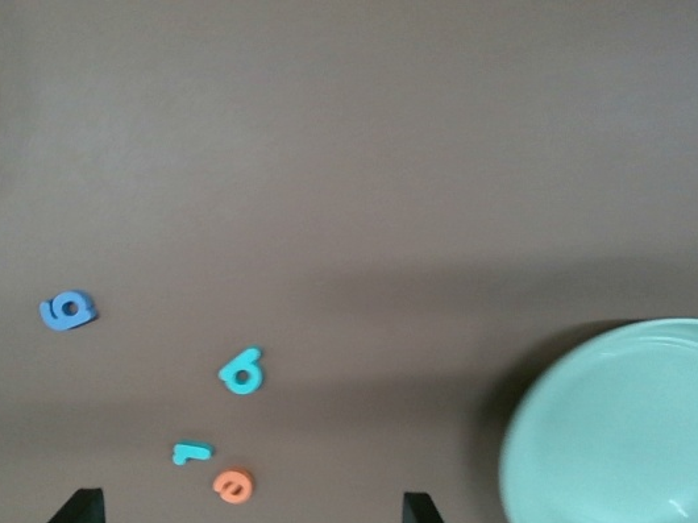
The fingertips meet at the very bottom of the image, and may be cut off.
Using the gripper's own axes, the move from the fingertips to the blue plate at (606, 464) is 23.0 centimetres right, 6.3 centimetres down and 17.7 centimetres forward.
